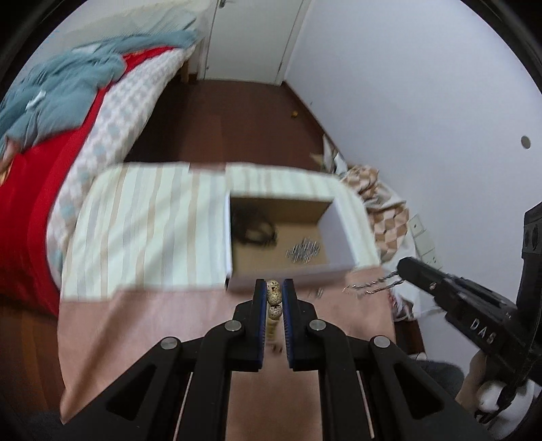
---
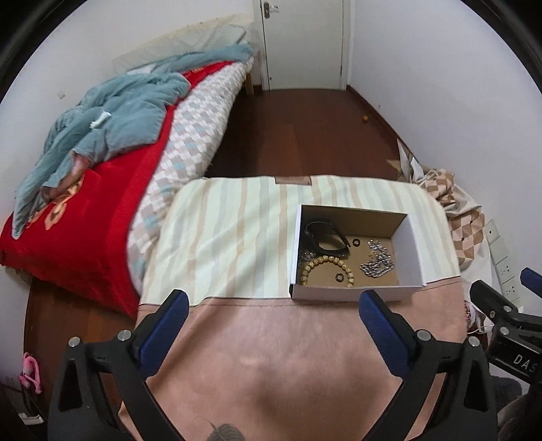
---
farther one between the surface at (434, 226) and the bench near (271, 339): surface at (434, 226)
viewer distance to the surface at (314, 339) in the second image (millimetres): 253
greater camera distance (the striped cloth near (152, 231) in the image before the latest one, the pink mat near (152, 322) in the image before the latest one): striped cloth
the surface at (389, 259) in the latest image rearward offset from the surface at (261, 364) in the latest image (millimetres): 70
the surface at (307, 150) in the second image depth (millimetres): 1205
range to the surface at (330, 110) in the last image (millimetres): 1541
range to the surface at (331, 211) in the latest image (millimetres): 295
